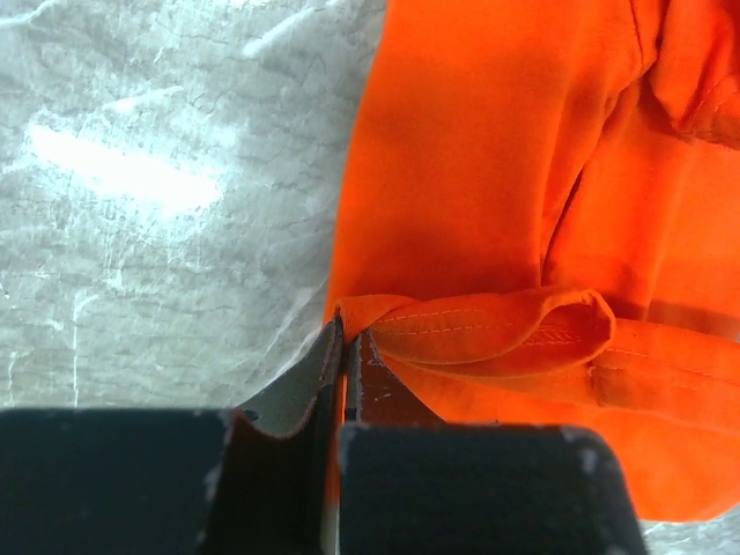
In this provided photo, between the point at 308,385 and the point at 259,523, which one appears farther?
the point at 308,385

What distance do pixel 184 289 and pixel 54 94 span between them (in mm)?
74

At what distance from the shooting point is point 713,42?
142 millimetres

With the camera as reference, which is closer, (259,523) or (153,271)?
(259,523)

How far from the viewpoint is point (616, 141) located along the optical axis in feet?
0.53

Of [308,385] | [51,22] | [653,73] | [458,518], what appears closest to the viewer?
[458,518]

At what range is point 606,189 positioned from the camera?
16.9cm

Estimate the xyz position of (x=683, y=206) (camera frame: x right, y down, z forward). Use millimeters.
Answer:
(122, -29, 173)

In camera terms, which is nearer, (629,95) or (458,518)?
(458,518)

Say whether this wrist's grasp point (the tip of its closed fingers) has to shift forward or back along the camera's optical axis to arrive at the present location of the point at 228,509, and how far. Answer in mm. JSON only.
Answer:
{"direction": "back", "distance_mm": 112}

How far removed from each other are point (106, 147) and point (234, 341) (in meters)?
0.08

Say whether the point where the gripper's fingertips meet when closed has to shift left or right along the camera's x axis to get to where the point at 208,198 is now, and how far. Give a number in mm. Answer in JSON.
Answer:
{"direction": "left", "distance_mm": 49}

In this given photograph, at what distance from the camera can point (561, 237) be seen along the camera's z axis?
0.569 feet

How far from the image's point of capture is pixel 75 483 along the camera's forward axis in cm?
3.1

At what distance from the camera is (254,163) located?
15.4 centimetres

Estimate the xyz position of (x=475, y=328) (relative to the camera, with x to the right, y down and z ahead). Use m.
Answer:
(0.033, 0.015, 0.141)

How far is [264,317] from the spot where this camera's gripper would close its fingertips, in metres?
0.05

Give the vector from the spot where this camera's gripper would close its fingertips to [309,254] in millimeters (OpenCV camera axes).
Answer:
(-16, -27, 23)

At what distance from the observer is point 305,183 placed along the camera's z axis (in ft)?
0.52

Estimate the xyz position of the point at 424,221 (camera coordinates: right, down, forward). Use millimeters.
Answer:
(20, -21, 158)

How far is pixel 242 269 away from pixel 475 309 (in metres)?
0.09

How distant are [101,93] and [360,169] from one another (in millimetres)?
83

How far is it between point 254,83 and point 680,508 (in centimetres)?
25.7

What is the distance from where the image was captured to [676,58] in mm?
142

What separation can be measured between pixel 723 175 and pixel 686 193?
15 millimetres

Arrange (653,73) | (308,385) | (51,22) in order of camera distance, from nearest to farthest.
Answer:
(308,385) < (51,22) < (653,73)

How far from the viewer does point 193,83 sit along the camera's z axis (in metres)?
0.14
